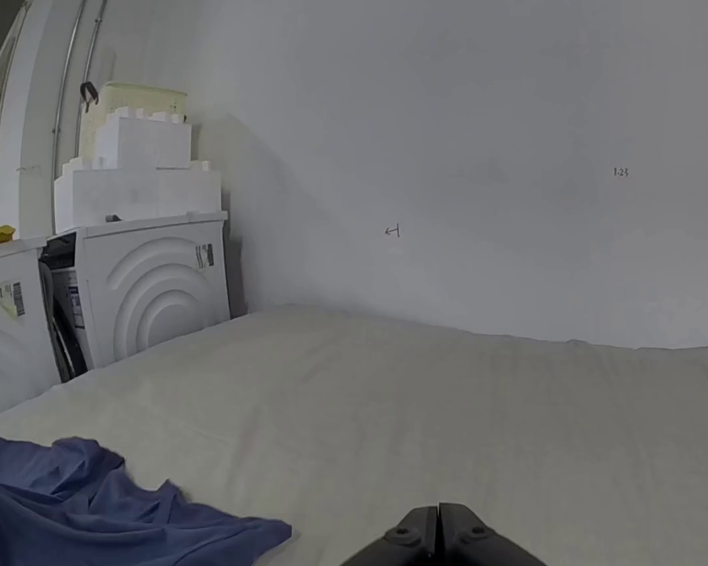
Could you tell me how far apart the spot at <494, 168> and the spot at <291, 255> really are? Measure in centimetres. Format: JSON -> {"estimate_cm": 72.4}
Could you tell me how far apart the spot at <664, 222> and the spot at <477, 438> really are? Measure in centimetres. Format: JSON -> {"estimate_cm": 80.4}
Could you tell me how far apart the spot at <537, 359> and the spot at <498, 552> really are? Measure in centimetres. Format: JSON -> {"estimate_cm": 73.0}
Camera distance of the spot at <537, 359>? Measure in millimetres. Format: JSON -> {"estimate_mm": 698}
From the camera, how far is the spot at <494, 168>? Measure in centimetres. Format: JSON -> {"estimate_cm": 95.3}
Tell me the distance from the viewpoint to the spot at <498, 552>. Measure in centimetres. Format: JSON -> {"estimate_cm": 6.4}
